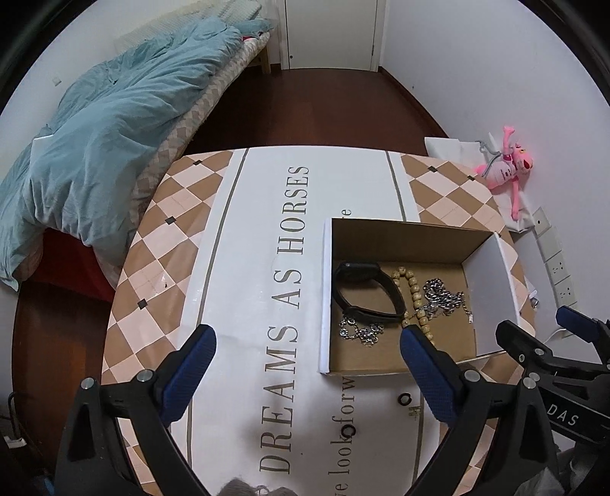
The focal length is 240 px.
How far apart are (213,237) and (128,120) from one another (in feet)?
0.938

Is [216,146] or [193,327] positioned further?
[216,146]

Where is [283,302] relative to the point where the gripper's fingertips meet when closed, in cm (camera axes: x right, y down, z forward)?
(-2.2, 0.8, 9.9)

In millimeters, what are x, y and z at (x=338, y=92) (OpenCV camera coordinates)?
(242, -1230, 1395)

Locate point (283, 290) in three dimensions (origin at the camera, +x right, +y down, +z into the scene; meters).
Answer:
(-0.023, 0.031, 0.235)

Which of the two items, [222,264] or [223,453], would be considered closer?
[223,453]

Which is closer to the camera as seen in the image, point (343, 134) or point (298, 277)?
point (298, 277)

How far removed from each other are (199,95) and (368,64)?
2056 millimetres

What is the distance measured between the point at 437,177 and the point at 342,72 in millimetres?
2089

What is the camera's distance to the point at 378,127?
115.0 centimetres

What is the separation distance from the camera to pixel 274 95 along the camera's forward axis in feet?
4.495

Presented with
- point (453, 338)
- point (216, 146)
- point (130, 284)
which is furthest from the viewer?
point (216, 146)

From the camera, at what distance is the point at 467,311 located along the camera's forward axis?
215mm

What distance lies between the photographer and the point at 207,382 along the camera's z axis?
19.0 centimetres

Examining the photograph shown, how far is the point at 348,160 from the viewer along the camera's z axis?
328mm

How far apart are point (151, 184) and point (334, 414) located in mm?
475

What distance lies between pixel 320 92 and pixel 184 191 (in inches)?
61.79

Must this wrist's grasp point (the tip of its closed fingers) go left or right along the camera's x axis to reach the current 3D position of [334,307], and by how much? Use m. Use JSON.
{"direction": "right", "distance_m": 0.028}

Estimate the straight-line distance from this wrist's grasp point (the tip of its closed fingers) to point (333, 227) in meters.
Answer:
0.093

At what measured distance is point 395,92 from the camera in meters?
1.447

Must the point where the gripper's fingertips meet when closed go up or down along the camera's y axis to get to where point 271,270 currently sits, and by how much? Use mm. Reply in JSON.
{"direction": "up", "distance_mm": 23}

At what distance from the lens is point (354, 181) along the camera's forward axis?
30.5cm

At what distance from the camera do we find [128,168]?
0.271 metres

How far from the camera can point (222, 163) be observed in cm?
33.1

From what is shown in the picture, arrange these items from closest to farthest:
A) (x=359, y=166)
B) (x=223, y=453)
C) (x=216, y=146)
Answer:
1. (x=223, y=453)
2. (x=359, y=166)
3. (x=216, y=146)

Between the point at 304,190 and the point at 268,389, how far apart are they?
0.782 ft

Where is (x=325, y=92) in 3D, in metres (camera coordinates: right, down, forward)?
(0.142, -1.212, 1.388)
